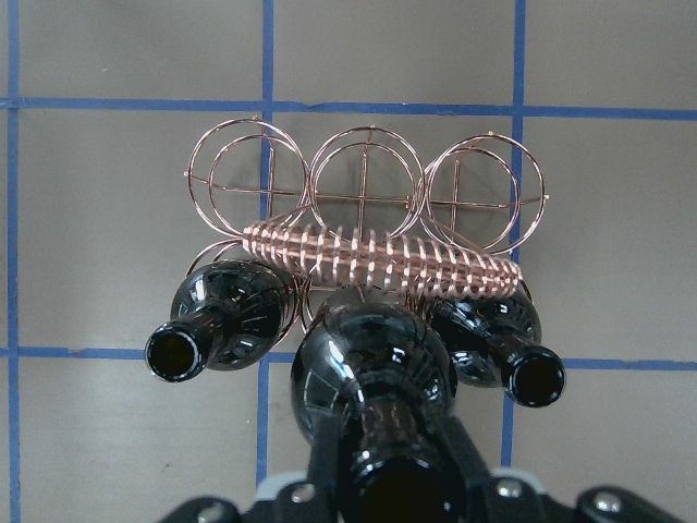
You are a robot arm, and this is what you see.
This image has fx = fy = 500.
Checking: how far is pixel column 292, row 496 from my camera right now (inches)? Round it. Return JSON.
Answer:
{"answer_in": 4}
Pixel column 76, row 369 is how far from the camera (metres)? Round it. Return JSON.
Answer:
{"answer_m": 0.49}
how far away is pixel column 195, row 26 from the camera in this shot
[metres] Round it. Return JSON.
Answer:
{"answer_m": 0.47}
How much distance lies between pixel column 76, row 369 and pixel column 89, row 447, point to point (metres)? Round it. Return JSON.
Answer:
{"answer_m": 0.08}
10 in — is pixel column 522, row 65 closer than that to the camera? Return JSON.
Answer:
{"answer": false}
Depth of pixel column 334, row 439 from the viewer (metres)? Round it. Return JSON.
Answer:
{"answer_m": 0.14}
